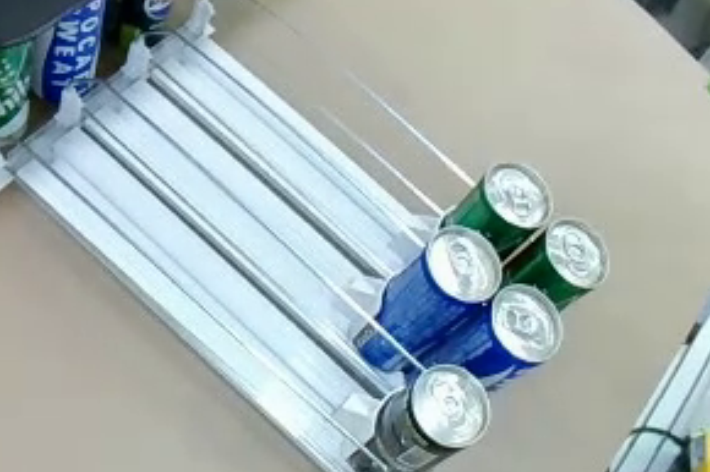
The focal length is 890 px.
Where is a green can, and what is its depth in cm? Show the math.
Location: (564, 260)
Edge pixels: (536, 240), (588, 292)
Span in the image = √((588 − 536)² + (292 − 240)²) = 74 px
Real span ≈ 4.9 cm
Depth = focal length × real span / span in the image = 890 × 4.9 / 74 = 58.9 cm
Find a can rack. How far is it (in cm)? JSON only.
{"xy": [260, 231], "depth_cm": 66.3}
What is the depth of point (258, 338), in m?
0.632
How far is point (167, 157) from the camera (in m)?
0.664
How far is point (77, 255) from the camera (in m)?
0.622
